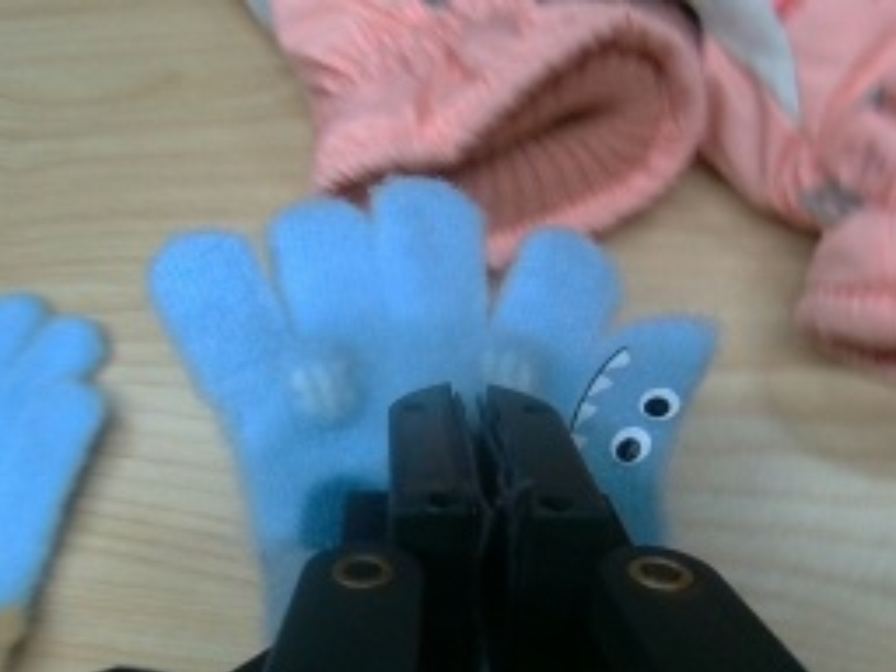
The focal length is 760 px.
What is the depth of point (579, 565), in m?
0.075
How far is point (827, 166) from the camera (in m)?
0.167
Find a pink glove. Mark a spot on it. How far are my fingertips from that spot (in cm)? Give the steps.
Where the fingertips would meet: at (451, 463), depth ≈ 11.2 cm
Pink glove: at (523, 96), depth ≈ 17.1 cm
Ahead = object depth − fingertip depth = 17.1 − 11.2 = 5.9 cm
Right of the fingertips ≈ 2.1 cm
Down from the fingertips ≈ -7.9 cm
Total distance = √(ahead² + right² + down²) = √(5.9² + 2.1² + (-7.9)²) = 10.1 cm
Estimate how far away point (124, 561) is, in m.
0.186
